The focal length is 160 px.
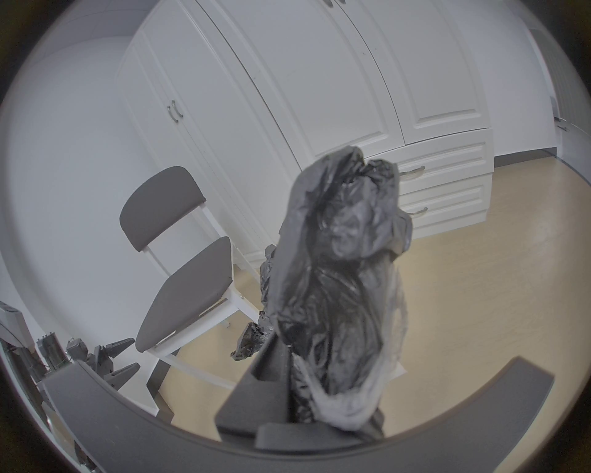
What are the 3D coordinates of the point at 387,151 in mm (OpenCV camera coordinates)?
(327, -300, 476)

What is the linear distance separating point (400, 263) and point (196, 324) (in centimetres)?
78.3

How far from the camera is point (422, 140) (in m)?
0.414

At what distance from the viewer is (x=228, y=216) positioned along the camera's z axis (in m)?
0.870

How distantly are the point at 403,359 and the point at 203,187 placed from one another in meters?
1.134

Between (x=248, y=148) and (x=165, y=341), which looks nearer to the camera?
(x=165, y=341)

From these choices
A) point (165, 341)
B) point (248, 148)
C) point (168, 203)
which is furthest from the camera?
point (248, 148)

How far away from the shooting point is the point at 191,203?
0.546 meters

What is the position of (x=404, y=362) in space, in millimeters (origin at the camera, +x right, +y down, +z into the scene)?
(326, 376, 341)

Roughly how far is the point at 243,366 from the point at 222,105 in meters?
1.101

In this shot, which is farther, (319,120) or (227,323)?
(227,323)

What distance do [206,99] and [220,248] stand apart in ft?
2.041

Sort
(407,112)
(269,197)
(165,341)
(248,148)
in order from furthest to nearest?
(269,197) → (248,148) → (407,112) → (165,341)

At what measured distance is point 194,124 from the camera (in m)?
0.560

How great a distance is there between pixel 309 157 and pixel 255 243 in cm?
59.9

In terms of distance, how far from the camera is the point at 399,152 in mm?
463

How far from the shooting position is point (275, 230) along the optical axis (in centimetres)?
85.3

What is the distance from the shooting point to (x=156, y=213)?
19.51 inches

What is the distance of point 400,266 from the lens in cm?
61.5

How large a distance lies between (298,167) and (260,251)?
58.0 centimetres

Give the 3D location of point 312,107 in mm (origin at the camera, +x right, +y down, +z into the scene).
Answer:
(59, -439, 454)

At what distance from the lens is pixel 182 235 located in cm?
104.3

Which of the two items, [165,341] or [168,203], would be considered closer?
[165,341]
